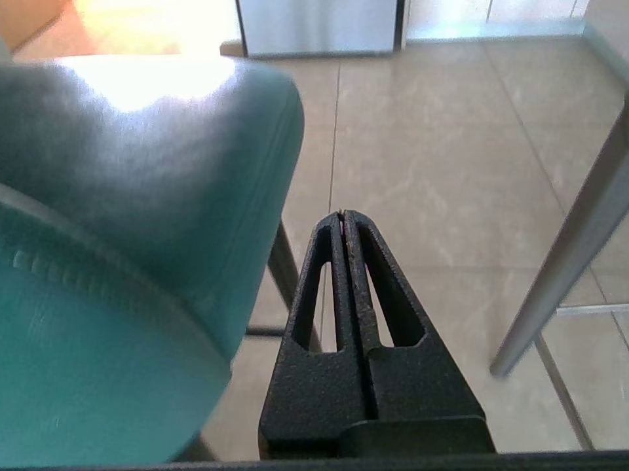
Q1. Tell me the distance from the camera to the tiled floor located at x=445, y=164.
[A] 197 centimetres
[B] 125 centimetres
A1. B

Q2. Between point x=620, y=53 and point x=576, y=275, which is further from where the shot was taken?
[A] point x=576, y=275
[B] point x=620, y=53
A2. B

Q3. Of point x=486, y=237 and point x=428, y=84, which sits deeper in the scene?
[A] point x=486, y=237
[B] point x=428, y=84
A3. B

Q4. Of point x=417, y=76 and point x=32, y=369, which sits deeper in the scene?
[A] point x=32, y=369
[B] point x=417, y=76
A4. B

